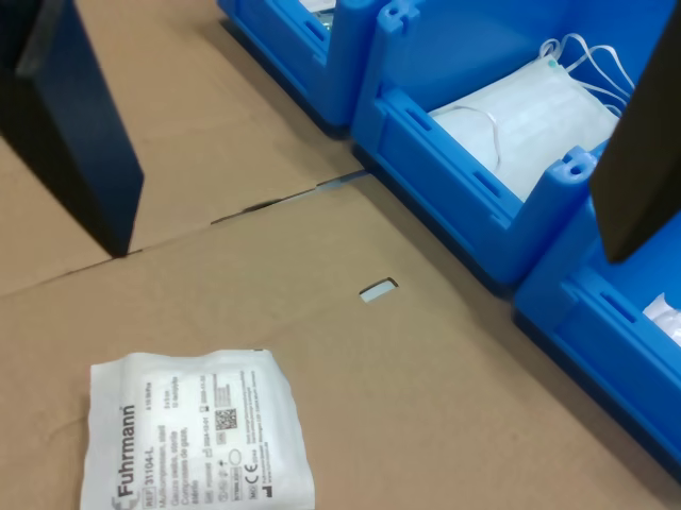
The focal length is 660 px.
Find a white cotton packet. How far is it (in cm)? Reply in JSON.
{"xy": [199, 435], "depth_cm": 25.7}
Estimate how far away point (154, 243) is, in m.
0.349
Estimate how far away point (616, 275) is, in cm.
42.5
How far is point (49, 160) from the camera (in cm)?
9.2
